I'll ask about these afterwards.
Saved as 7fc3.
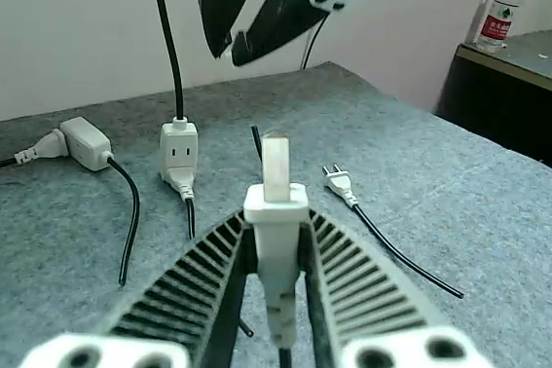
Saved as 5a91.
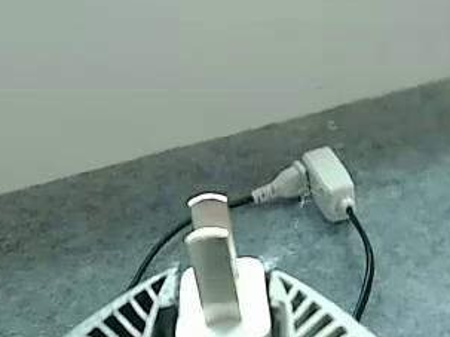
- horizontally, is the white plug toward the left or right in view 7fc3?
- left
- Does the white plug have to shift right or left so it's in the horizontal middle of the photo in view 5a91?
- left
